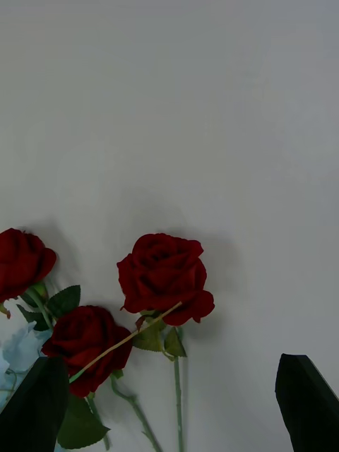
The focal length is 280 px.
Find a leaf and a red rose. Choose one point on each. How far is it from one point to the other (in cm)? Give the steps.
Leaf: at (66, 300), depth ~ 33.7 cm
Red rose: at (158, 272), depth ~ 24.0 cm
Gap across the image ~ 12.5 cm
Depth gap = 33.7 - 24.0 = 9.7 cm
Distance = sqrt(gap across the image**2 + depth gap**2) = sqrt(12.5**2 + 9.7**2) = 15.8 cm
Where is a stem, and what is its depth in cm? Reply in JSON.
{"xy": [132, 400], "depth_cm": 36.0}
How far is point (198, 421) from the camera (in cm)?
34.1
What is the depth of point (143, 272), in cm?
24.1
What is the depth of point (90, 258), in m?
0.32
